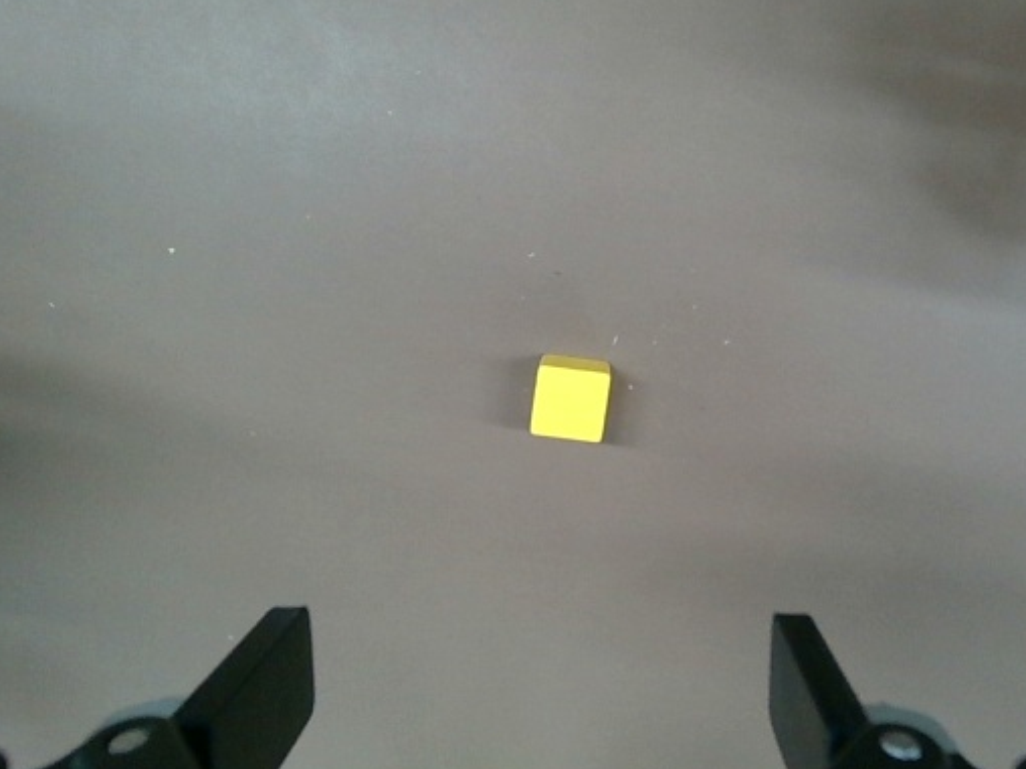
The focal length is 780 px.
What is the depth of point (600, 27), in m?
0.540
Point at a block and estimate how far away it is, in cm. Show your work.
Location: (570, 396)
Opposite edges: (565, 439), (576, 357)
Apparent size = √((576 - 565)² + (439 - 357)²) = 83 px
Physical size ≈ 5.8 cm
Depth = focal length × physical size / apparent size = 780 × 5.8 / 83 = 54.5 cm
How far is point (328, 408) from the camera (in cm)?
58.8
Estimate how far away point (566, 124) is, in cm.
55.1
